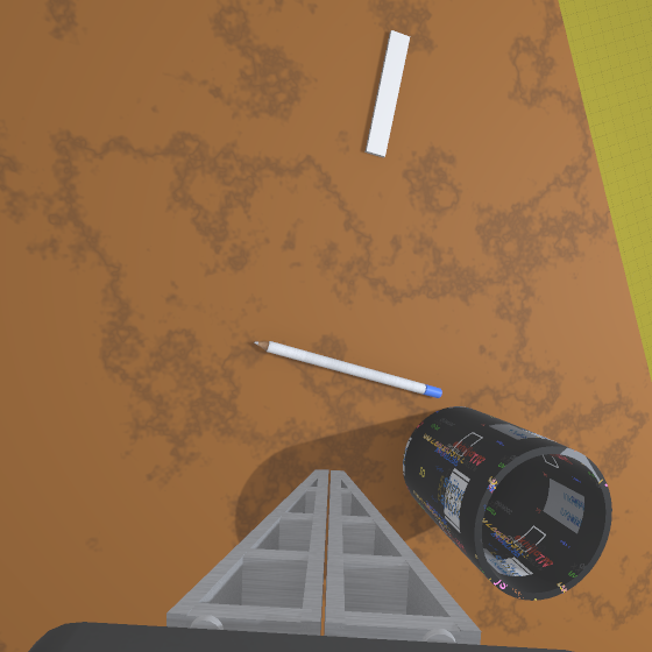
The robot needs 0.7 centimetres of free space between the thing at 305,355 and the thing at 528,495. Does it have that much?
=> Yep.
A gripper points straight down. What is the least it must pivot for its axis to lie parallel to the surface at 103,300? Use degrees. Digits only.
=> 90
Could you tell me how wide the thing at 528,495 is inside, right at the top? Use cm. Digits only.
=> 7.8
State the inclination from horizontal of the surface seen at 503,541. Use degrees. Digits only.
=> 89
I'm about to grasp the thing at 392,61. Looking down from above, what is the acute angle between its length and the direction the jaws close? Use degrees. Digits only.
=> 81
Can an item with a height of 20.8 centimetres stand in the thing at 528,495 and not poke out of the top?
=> Nope.
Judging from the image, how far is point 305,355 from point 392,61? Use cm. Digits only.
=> 20.7
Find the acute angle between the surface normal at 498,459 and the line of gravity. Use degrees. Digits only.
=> 90
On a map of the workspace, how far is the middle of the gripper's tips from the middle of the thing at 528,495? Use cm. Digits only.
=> 15.5
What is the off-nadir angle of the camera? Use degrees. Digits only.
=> 14
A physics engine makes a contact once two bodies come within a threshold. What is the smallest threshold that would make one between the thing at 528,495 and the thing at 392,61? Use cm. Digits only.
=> 18.4
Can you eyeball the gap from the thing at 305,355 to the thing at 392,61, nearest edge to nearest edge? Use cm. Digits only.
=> 14.1
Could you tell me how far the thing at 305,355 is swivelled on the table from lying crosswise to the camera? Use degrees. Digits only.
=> 17
